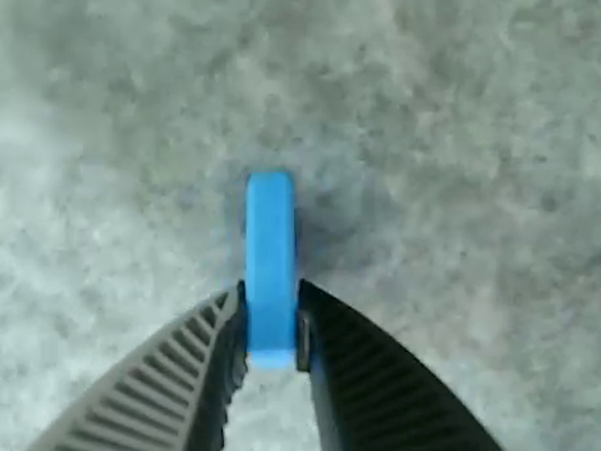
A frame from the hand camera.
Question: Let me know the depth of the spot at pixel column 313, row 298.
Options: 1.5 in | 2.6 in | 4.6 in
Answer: 4.6 in

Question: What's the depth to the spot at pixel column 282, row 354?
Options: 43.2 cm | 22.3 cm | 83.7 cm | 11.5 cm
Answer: 11.5 cm

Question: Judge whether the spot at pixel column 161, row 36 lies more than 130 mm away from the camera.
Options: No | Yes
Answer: No

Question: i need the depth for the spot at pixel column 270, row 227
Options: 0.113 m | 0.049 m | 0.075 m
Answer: 0.113 m

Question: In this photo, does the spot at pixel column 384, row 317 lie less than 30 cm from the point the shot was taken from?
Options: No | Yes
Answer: Yes

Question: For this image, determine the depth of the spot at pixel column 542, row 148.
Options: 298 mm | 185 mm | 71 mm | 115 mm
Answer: 115 mm

